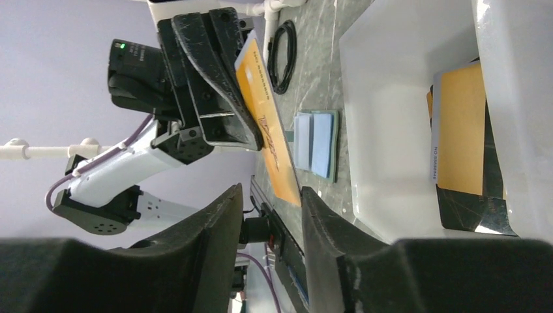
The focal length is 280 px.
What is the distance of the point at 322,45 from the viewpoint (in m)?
0.447

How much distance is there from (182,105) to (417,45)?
0.198 m

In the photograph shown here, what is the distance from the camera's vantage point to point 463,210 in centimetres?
19.4

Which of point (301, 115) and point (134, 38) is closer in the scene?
point (301, 115)

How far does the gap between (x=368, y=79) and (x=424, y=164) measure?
0.081 metres

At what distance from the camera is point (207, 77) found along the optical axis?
0.651 feet

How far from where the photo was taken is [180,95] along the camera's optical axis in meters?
0.238

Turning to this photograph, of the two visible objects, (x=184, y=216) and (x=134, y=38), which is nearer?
(x=184, y=216)

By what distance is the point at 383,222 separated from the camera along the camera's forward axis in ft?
0.674

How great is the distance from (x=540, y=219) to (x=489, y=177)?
0.087 metres

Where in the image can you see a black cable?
(283, 45)

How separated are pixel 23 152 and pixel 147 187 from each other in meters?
0.325

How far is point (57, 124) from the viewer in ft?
2.584

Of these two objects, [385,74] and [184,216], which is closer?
[385,74]

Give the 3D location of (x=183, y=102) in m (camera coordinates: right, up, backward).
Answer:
(-0.084, 0.045, -0.241)

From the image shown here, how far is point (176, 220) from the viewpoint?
1.843 feet

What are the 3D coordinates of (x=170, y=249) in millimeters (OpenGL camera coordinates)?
(-25, -21, -64)

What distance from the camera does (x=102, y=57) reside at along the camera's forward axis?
0.780 meters

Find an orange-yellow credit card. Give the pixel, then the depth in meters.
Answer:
(267, 124), 0.163 meters
